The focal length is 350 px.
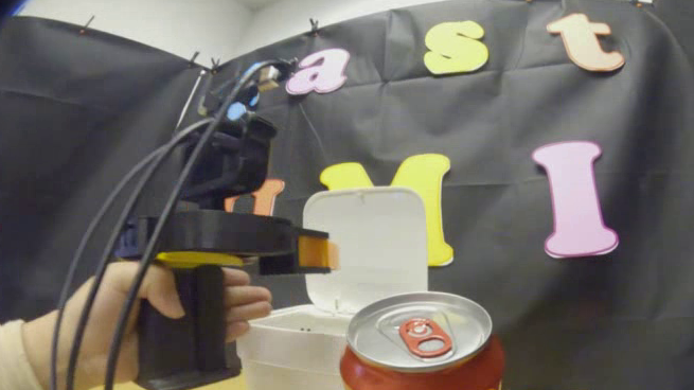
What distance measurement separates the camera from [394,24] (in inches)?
40.24

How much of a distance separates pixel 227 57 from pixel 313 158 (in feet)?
3.283

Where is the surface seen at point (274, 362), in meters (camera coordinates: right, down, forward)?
(-0.084, 0.189, 0.308)

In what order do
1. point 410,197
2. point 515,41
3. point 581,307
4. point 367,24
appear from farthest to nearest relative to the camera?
point 367,24, point 515,41, point 581,307, point 410,197

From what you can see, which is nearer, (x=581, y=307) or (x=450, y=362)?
(x=450, y=362)

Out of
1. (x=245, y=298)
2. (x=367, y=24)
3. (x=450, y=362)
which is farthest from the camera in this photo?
(x=367, y=24)

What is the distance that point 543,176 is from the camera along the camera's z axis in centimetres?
66.0

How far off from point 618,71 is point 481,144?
45.4 cm

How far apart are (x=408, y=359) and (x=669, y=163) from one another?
821 mm

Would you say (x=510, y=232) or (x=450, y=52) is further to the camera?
(x=450, y=52)

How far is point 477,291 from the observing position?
25.97 inches

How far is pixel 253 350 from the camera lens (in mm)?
322

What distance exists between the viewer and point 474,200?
73.0cm

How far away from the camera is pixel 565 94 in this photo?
0.689 meters

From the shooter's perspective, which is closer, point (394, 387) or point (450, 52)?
point (394, 387)

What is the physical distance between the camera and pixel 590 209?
57.1 cm

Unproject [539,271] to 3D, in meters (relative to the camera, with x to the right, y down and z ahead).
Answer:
(0.395, 0.172, 0.602)

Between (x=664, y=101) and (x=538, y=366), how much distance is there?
0.809 m

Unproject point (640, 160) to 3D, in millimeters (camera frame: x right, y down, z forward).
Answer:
(631, -125, 547)

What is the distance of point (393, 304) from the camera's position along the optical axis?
0.123 meters

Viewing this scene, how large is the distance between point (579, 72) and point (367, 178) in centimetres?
64.3

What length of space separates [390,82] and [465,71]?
0.217 meters

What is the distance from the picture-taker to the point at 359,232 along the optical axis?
1.612ft
